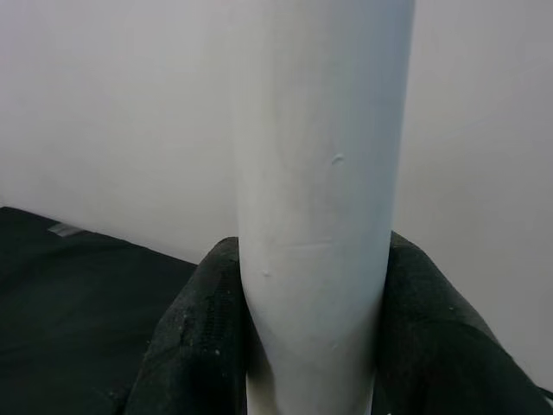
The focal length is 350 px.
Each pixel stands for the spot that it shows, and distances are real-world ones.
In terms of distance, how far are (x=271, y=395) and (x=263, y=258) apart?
0.105ft

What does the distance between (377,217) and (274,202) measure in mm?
19

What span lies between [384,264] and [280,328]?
2.4 centimetres

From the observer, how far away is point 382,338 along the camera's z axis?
71mm

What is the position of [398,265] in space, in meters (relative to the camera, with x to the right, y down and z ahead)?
(0.024, 0.012, 0.073)

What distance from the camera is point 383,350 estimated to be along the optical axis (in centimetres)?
7.0

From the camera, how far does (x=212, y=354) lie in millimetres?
58

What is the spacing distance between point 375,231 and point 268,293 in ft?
0.075

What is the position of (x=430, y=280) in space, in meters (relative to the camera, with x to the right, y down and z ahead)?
(0.028, 0.014, 0.068)

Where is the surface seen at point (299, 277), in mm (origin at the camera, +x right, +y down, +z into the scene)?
(3, 13, 62)

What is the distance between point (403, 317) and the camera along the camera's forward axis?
6.3 cm

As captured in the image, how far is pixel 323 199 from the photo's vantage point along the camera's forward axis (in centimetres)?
5.9

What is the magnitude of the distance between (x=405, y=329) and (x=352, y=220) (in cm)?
2.2

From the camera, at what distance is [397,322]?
2.56 inches

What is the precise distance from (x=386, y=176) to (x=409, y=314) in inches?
0.98

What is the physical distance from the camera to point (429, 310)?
61mm

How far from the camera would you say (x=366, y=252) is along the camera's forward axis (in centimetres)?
6.4

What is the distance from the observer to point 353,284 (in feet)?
0.210
